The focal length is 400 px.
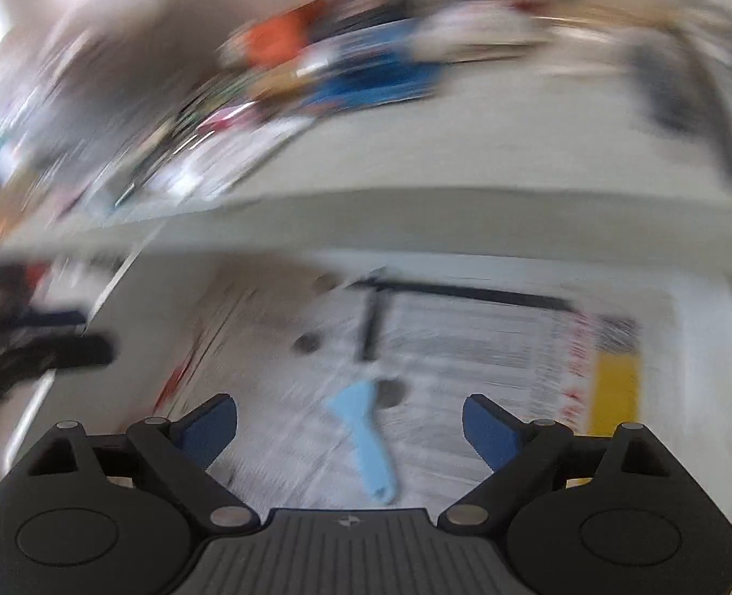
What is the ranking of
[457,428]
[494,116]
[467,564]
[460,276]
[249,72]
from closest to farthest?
[467,564] < [494,116] < [457,428] < [460,276] < [249,72]

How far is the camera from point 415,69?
0.201m

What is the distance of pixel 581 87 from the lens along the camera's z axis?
162mm

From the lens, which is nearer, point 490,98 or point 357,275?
point 490,98

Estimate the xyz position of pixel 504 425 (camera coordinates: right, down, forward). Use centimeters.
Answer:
(3.8, 3.5, 10.3)

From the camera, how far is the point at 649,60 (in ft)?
0.413

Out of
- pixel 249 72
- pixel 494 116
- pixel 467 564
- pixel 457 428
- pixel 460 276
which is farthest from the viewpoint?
pixel 249 72

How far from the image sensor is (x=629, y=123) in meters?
0.131

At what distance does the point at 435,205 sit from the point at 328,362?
0.570ft

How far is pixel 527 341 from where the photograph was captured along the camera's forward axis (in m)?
0.245

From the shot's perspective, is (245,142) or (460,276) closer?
(245,142)

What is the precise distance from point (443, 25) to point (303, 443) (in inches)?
11.93

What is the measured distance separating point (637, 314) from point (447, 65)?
20.3cm

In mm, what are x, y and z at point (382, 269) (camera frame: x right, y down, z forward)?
(14, -23, 328)

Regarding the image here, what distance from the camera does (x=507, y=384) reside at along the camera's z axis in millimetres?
230

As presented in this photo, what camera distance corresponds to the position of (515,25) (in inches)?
8.67

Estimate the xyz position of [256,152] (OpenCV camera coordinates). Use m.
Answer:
(-0.064, -0.086, 0.222)

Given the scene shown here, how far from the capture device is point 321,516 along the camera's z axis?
0.056 m

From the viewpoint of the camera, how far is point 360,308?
1.024 ft

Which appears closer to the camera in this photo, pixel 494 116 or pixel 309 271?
pixel 494 116

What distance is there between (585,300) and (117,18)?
612 mm

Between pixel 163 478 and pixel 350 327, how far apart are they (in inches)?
9.55

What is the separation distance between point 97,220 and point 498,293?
31.4 cm
